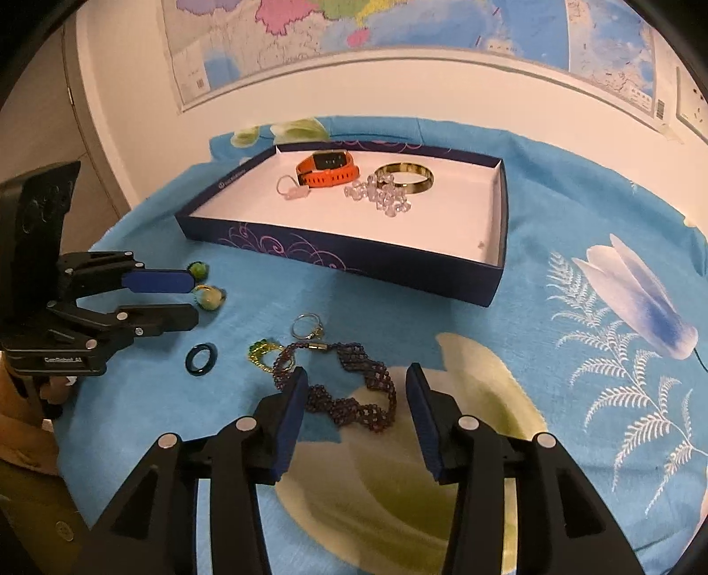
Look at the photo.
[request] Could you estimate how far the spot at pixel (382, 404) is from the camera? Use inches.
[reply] Maybe 4.8 in.
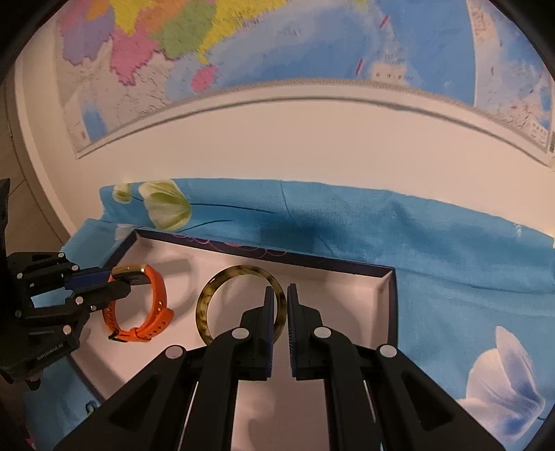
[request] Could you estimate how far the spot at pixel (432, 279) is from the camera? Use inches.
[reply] Maybe 6.4 in.
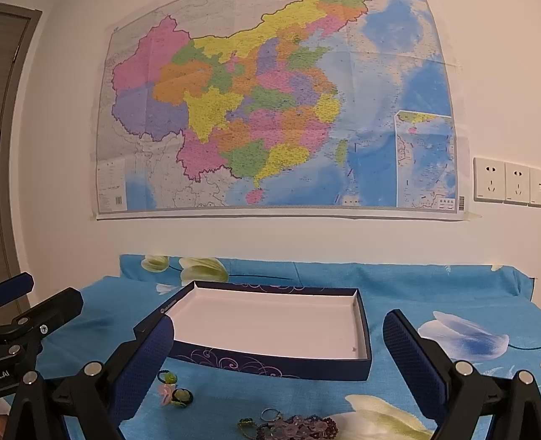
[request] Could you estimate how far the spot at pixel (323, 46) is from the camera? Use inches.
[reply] Maybe 17.1 in.
